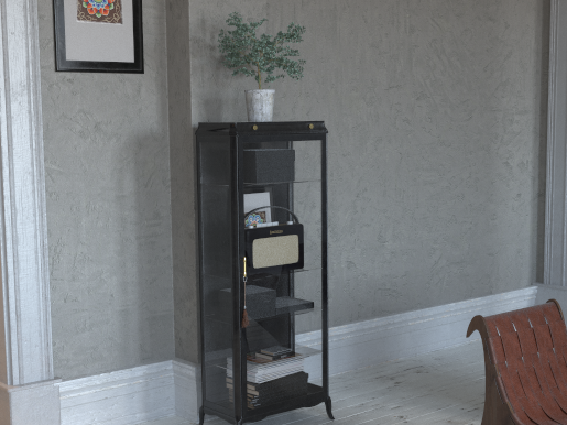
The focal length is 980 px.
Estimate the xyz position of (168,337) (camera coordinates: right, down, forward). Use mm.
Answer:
(-575, 628, 4879)

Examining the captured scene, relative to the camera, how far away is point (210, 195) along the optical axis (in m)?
4.45

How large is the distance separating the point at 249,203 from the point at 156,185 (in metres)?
0.63

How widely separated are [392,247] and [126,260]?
1.85 meters

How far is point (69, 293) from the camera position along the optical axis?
4507 millimetres

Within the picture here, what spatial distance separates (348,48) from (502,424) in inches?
100

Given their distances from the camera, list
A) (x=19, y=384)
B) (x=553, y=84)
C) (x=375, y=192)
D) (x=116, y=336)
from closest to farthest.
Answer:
(x=19, y=384)
(x=116, y=336)
(x=375, y=192)
(x=553, y=84)

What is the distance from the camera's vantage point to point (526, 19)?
6547mm

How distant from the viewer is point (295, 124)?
4.52m

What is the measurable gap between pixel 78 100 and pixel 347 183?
1.75 meters

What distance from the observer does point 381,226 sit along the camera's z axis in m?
5.80

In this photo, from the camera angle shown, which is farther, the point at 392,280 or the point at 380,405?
the point at 392,280

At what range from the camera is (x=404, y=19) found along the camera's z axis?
5799 millimetres

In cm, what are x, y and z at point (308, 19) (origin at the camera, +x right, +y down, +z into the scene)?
(14, -105, 532)

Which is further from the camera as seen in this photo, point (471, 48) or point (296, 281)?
point (471, 48)

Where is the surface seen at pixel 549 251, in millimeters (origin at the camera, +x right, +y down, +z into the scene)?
(1839, 271, 6717)

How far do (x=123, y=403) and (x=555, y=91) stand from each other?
3654 millimetres

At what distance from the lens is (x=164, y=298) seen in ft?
15.9

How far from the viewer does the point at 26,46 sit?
168 inches

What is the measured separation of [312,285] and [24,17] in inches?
69.9

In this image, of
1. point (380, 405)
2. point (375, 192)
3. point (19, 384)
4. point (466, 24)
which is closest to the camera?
point (19, 384)

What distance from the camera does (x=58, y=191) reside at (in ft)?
14.6

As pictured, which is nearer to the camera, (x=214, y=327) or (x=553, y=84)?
(x=214, y=327)
